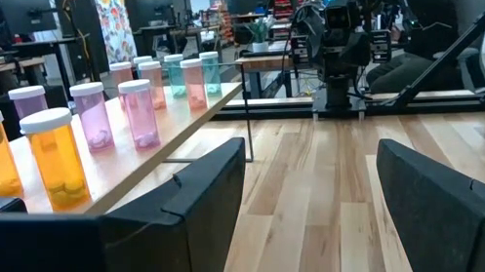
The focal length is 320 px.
Input: What distance along the pointing axis separates the jaws from the pink bottle at (86,93)?
Output: 16.0 cm
Input: How far should I advance the hand so its fingertips are level with the white cap at (47,120)?
Output: 7.7 cm
Input: hmm, the white cap at (47,120)... left of my hand or right?
Output: left
Input: Should you shift left or right to be lined up with the pink bottle at (86,93)?
Output: left
